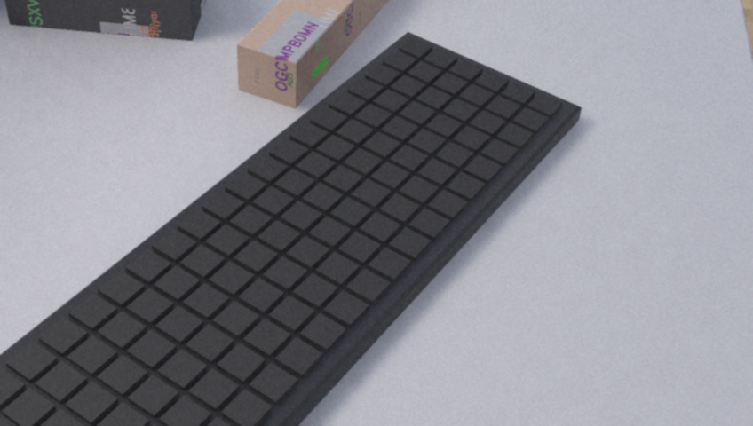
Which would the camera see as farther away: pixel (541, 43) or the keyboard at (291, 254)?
Pixel (541, 43) is deeper.
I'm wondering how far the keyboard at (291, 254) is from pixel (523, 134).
My estimate is 169 mm.
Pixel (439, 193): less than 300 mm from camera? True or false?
false
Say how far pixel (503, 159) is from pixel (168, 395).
Roughly 241 mm.
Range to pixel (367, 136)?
It's roughly 612 mm from the lens.
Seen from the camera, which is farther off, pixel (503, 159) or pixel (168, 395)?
The farther one is pixel (503, 159).
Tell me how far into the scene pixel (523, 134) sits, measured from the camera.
The depth is 621 mm.
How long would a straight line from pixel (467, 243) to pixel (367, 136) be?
I'd say 90 mm.
